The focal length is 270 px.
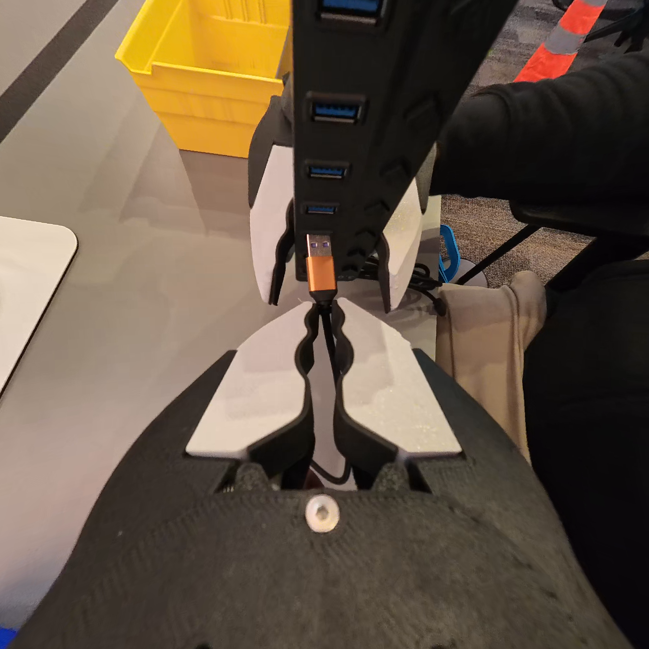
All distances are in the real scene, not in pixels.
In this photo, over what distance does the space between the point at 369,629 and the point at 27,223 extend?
18.30 inches

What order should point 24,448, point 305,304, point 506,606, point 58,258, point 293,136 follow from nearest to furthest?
point 506,606 < point 293,136 < point 305,304 < point 24,448 < point 58,258

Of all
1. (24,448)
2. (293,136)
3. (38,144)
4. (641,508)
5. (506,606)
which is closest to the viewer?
(506,606)

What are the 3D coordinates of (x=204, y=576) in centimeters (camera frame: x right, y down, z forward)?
(-1.8, 3.9, 4.2)

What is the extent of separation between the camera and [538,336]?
30.5 cm

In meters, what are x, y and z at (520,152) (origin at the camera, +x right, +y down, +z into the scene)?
(0.168, -0.148, 0.234)

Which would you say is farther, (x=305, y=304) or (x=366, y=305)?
(x=366, y=305)

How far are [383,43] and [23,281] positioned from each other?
40.1 centimetres

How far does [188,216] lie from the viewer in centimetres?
33.0

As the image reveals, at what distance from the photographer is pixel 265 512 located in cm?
4.9

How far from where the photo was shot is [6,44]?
0.41 m

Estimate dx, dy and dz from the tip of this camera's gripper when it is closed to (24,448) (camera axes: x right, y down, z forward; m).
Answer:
(-0.266, 0.120, 0.098)

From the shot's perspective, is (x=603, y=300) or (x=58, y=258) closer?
(x=603, y=300)

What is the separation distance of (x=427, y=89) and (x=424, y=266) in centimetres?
25.6

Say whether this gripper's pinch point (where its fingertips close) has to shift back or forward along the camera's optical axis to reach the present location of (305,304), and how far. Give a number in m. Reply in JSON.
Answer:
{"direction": "back", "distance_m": 0.022}

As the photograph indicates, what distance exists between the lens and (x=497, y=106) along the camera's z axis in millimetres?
221

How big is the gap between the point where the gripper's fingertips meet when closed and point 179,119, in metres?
0.33

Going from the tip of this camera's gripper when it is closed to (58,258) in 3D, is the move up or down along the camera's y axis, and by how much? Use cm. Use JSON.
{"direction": "up", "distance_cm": 6.2}

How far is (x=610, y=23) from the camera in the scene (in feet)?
6.01

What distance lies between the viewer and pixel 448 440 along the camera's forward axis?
0.215ft

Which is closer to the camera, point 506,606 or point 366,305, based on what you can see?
point 506,606

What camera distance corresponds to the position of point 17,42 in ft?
1.35

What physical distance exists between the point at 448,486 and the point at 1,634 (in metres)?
0.35

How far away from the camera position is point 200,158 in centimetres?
36.0

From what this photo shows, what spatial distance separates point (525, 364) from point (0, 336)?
53.6cm

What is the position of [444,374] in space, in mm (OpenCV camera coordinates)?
(37, 15, 84)

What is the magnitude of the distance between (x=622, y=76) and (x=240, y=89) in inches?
12.88
